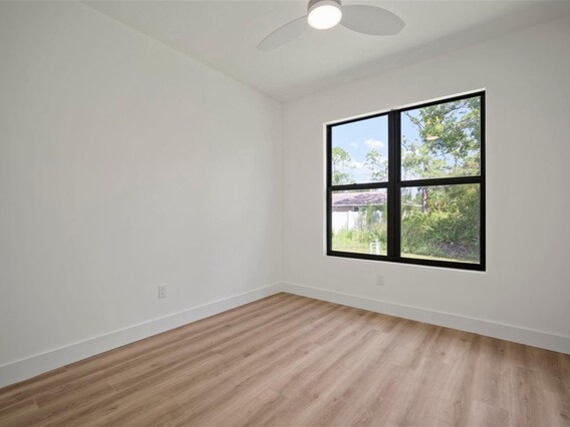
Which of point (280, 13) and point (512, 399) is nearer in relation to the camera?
point (512, 399)

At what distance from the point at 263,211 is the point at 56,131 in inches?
93.0

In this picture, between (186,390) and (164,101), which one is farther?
(164,101)

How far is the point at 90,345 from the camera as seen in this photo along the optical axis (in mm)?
2327

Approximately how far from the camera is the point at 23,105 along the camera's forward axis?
202cm

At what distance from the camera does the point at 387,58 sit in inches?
119

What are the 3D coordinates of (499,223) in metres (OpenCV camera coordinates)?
(1.97, 0.09, 2.66)

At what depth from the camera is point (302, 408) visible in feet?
5.60

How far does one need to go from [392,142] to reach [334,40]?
1.31 m

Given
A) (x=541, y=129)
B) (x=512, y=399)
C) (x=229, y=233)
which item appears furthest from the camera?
(x=229, y=233)

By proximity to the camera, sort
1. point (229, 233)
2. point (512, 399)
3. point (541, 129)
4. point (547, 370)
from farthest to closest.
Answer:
1. point (229, 233)
2. point (541, 129)
3. point (547, 370)
4. point (512, 399)

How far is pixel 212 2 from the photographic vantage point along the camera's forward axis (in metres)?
2.24

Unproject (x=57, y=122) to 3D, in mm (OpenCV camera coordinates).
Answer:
(-1675, -670, 2172)

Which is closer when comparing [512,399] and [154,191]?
[512,399]

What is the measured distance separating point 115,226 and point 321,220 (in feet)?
7.80

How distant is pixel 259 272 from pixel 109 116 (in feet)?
7.98

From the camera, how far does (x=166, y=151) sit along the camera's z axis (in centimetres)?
285

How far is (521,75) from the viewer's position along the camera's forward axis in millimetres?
2554

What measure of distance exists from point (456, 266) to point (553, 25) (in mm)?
2228

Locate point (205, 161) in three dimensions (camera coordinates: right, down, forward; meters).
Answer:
(-0.87, -0.57, 3.22)

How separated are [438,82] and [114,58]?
9.99 ft

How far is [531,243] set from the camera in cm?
251

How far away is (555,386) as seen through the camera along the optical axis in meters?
1.90
